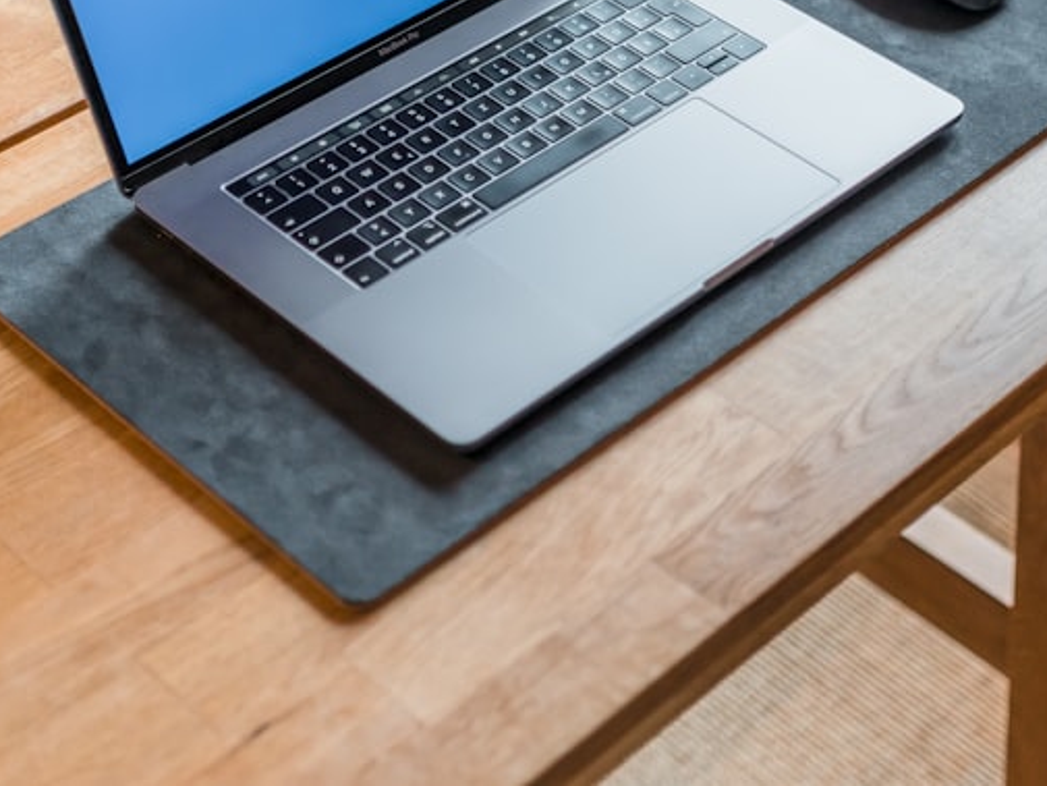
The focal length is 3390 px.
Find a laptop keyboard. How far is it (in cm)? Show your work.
Pixel: (490, 127)
Endpoints: (274, 227), (718, 19)
Span in the image = sqrt((718 - 274)^2 + (227 - 19)^2) = 490 px
True span ≈ 24.1 cm
Depth = focal length * true span / span in the image = 3390 * 24.1 / 490 = 166.7 cm
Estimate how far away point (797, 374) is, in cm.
157.1
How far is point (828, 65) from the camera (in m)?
1.722
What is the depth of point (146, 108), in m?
1.621
